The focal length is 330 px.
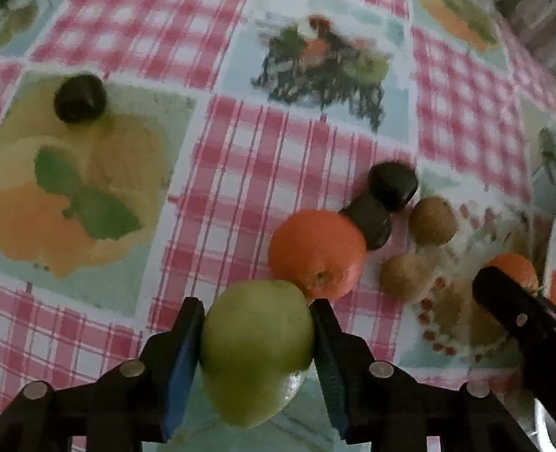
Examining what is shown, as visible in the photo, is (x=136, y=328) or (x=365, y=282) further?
(x=365, y=282)

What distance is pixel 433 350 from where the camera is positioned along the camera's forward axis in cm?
16.4

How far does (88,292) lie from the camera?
5.15 inches

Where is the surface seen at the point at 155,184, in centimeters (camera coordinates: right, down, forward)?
(-5.8, -1.9, 14.8)

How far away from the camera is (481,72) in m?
0.224

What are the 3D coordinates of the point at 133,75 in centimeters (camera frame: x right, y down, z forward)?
(-7.9, -8.3, 15.6)

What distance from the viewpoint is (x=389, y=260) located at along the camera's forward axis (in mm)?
153

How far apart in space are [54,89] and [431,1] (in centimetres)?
31.2

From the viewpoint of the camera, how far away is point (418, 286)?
14.5 cm

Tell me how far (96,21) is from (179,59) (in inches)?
2.72

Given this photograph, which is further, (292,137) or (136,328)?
(292,137)

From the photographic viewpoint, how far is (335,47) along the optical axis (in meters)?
0.190

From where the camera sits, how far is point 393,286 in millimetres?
149

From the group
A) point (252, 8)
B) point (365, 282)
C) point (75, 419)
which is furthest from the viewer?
point (252, 8)

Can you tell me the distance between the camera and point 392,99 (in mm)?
190

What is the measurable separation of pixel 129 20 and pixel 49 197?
0.397 ft

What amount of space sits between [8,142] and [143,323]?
126 millimetres

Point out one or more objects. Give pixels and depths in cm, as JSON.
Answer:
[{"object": "green apple", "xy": [258, 349], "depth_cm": 9.4}]
